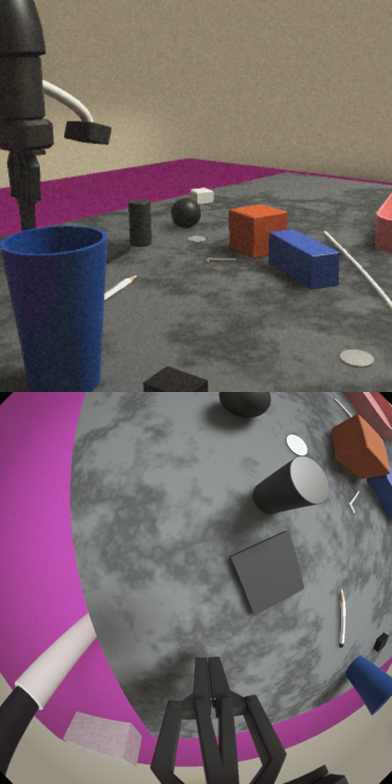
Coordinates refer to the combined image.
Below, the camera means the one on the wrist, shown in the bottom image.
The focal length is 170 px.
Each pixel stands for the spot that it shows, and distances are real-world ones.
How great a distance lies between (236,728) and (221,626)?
0.723ft

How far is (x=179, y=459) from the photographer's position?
4.05 inches

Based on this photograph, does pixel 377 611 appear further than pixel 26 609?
No

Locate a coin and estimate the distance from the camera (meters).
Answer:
(296, 445), 0.094 meters

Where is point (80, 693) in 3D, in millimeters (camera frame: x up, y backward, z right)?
(-1190, -1282, -1300)

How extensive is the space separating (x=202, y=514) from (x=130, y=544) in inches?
2.37

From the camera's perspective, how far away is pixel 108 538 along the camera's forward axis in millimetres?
119

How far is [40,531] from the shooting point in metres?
0.800

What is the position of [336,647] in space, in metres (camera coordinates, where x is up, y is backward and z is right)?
(-0.084, -0.165, 0.197)

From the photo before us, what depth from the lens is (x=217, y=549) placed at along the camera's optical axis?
0.125m

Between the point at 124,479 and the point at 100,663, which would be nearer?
the point at 124,479

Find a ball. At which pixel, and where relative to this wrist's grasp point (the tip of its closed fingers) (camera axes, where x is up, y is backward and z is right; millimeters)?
(243, 408), offset (191, 51, 27)

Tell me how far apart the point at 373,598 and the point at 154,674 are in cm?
31.9

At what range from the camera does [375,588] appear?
0.465 ft

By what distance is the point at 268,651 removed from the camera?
0.513ft

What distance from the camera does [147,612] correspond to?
138 mm

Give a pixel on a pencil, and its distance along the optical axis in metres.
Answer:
[342,620], 0.145 metres

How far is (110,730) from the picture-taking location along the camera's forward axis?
1.266 metres

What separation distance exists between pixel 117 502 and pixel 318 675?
32.4cm

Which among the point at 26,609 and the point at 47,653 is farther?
the point at 26,609

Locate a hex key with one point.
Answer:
(351, 501)

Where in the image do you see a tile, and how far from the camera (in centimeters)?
(268, 571), 12.4 centimeters

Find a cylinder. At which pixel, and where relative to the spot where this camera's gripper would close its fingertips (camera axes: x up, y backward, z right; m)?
[292, 487], offset (0.107, 0.056, 0.040)
